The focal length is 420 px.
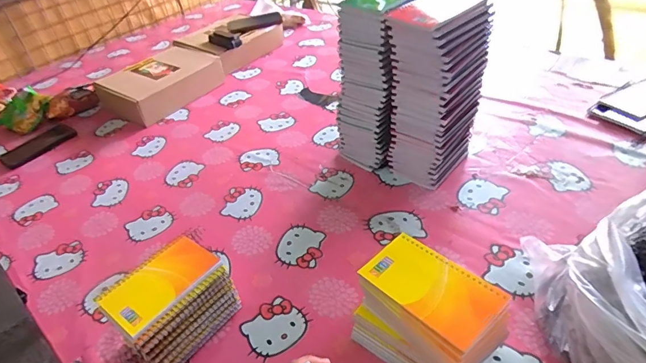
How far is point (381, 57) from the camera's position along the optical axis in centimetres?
65.1

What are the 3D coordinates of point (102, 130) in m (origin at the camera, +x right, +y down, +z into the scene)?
(-0.548, -0.127, 1.000)

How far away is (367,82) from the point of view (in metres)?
0.692

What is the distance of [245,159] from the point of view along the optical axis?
33.72 inches

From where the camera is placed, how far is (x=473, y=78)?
662mm

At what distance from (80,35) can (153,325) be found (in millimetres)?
1407

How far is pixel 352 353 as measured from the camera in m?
0.511

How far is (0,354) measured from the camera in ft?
5.112

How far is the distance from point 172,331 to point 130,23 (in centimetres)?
138.7

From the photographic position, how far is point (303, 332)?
21.29 inches

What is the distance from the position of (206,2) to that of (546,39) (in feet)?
4.487

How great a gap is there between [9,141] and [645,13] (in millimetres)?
1931

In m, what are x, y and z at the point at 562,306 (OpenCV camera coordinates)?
(0.280, 0.147, 0.516)

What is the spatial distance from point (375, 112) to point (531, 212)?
0.291m

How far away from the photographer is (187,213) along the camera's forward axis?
0.733 m

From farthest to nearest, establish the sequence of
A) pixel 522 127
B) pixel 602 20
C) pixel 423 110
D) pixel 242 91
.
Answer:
pixel 602 20, pixel 242 91, pixel 522 127, pixel 423 110

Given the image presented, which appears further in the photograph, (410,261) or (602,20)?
(602,20)

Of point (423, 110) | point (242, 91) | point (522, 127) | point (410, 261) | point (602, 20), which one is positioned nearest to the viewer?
point (410, 261)

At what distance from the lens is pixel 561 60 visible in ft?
3.538

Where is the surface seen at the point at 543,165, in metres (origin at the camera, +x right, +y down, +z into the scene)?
(0.384, -0.028, 0.766)

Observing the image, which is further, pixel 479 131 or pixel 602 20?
pixel 602 20

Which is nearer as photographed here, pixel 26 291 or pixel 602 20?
pixel 26 291

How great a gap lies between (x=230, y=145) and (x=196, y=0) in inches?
45.82
